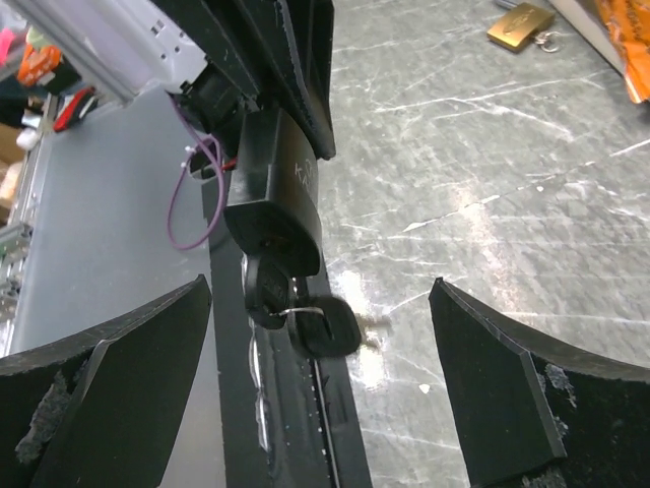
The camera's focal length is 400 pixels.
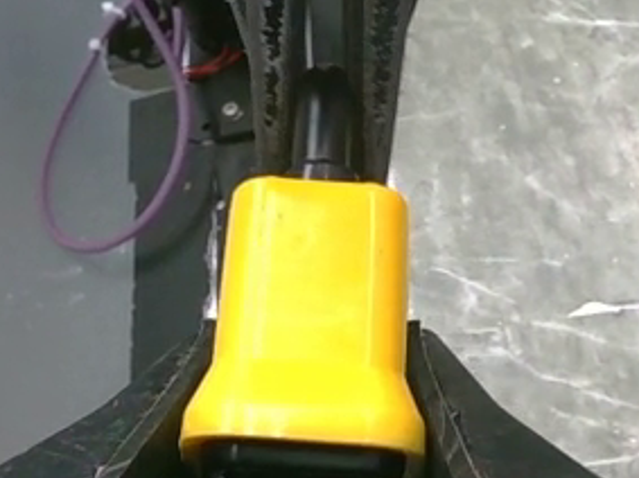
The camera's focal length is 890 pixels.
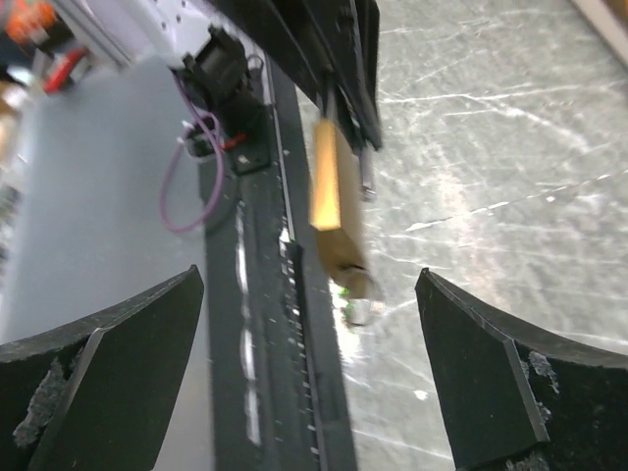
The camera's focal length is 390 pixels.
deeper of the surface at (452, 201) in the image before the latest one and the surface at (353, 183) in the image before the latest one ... The surface at (452, 201) in the image before the latest one.
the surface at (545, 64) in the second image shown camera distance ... 544 millimeters.
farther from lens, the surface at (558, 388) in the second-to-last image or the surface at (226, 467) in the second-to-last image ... The surface at (558, 388) in the second-to-last image.
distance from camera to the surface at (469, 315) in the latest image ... 98 millimeters.
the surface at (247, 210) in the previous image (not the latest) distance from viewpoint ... 118 millimeters.
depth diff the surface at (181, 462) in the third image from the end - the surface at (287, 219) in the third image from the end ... 305 millimeters.
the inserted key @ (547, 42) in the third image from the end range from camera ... 503 millimeters.
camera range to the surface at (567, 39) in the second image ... 546 millimeters.
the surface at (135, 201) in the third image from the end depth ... 665 millimeters.
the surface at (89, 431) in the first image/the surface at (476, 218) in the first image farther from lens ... The surface at (476, 218) in the first image.
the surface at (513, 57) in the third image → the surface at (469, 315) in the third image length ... 509 millimeters.
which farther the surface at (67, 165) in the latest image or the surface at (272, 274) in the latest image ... The surface at (67, 165) in the latest image.
